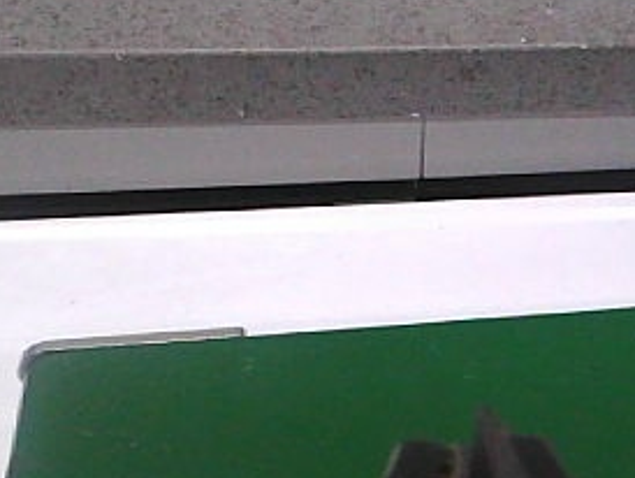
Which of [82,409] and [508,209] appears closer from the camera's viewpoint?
[82,409]

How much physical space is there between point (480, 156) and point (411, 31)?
8.1 centimetres

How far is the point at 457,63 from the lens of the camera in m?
0.537

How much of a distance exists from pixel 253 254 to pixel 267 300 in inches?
1.37

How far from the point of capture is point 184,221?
1.936 ft

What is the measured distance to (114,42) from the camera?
53.7 cm

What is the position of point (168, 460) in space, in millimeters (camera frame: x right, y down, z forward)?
(-50, 74, 392)

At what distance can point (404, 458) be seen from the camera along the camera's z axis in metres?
0.109

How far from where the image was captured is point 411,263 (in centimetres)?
56.0

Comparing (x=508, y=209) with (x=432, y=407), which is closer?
(x=432, y=407)

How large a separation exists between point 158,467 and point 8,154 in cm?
23.8

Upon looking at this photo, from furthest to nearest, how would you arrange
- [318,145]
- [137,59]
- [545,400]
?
[318,145], [137,59], [545,400]

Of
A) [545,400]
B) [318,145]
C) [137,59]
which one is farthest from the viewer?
[318,145]

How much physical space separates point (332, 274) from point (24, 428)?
191mm

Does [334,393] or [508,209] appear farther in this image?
[508,209]

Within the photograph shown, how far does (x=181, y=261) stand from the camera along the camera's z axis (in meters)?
0.567

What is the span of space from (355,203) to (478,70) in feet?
0.340

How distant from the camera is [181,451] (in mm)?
394

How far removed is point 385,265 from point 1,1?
0.219 meters

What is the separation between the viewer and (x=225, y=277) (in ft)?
1.829

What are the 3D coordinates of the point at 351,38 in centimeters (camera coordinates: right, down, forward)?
(1.6, -9.4, 53.9)

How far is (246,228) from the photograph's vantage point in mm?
586

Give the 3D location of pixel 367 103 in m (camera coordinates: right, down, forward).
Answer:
(0.024, -0.066, 0.552)
